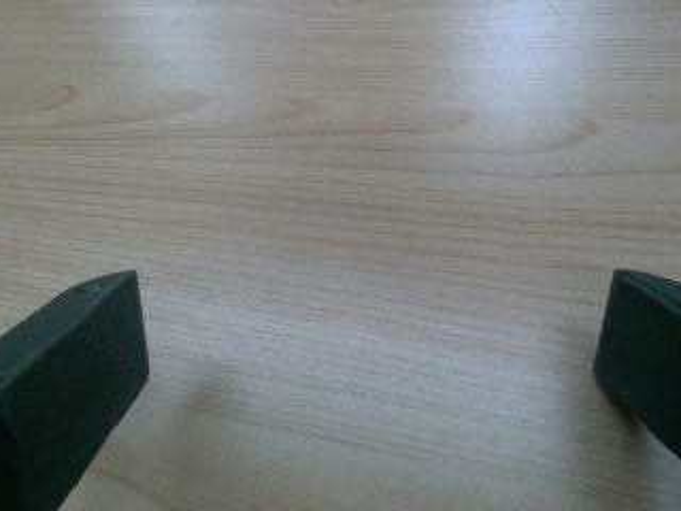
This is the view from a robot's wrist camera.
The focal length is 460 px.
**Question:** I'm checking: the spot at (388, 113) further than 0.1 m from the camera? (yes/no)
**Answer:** yes

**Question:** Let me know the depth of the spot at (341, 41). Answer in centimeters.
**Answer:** 15.7 cm

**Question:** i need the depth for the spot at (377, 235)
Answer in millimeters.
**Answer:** 118 mm

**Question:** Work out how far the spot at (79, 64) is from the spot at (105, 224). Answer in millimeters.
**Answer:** 78 mm

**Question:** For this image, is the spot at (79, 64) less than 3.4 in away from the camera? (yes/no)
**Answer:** no

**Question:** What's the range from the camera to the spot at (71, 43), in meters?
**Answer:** 0.175 m

